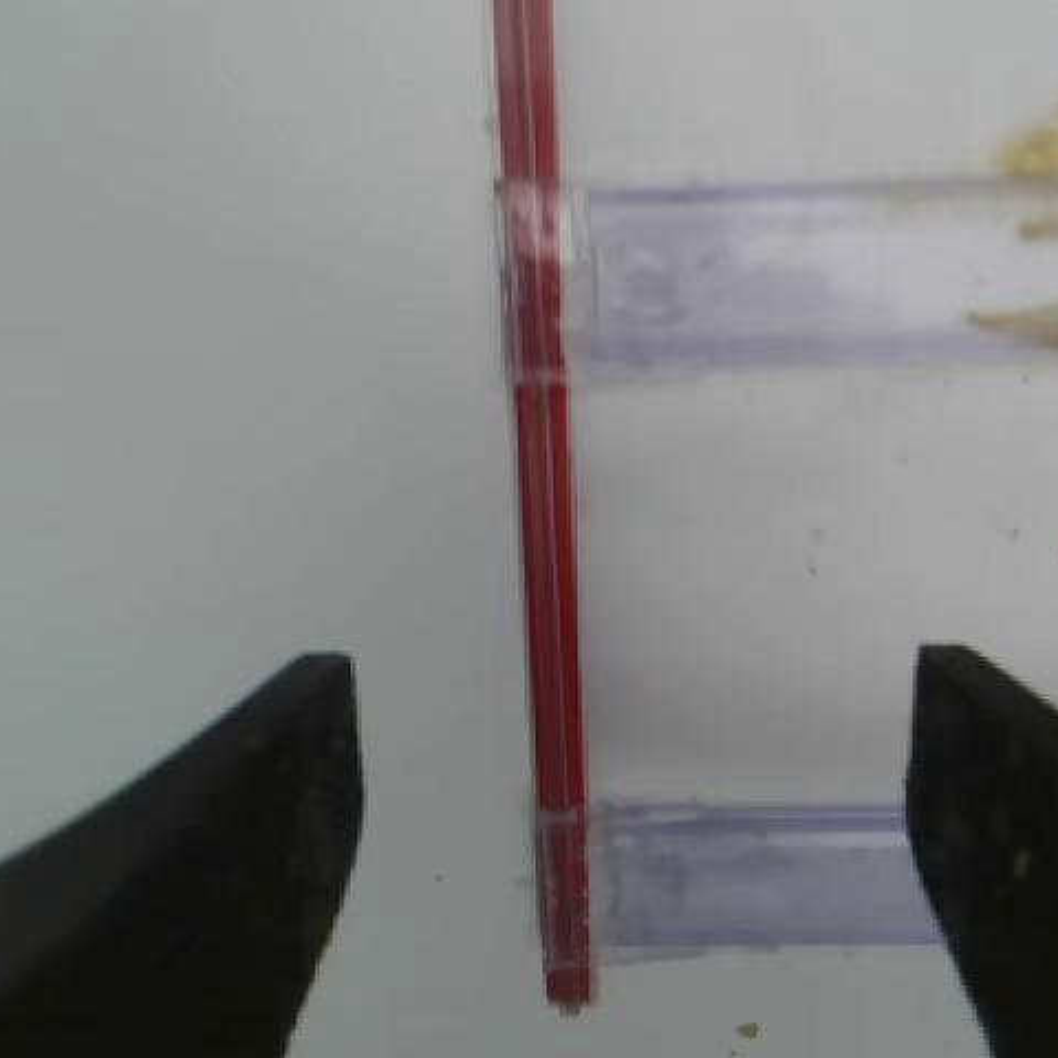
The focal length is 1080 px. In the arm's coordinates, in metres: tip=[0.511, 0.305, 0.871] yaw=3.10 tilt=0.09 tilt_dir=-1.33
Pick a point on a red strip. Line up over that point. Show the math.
Red strip: at (543, 554)
Going straight down, the gripper lands at: (640, 472)
Offset right in the picture ≈ -0.020 m
Offset up in the picture ≈ -0.018 m
Picture right, in the arm's axes = (cos(yaw), sin(yaw)) = (cos(3.10), sin(3.10)) = (-0.999, 0.042)
Picture up, in the arm's axes = (-sin(yaw), cos(yaw)) = (-0.042, -0.999)
Move = offset right × picture right + offset up × picture up = -0.020 × (-0.999, 0.042) + (-0.018) × (-0.042, -0.999) = (0.021, 0.017) m
Target = tip + move = (0.511, 0.305) + (0.021, 0.017) = (0.532, 0.322) m
Distance to move = √(0.021² + 0.017²) = 0.027 m
Already lined up (within 0.02 m)? 0.027 ≥ 0.02, so no
